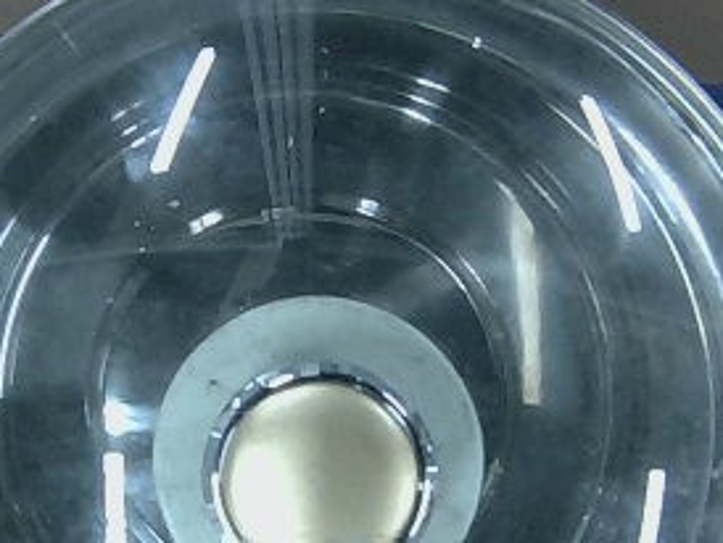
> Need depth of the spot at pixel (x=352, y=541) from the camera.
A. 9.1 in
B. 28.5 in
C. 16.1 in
A
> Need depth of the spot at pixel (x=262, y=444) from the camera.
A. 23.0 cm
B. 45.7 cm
A
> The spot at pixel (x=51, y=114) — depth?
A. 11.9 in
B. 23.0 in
A
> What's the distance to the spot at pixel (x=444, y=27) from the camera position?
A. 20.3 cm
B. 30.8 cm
B
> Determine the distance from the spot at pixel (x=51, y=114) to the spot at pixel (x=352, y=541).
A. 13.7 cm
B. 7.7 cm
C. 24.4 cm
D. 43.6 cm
A
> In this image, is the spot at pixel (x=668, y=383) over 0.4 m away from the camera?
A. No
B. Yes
A
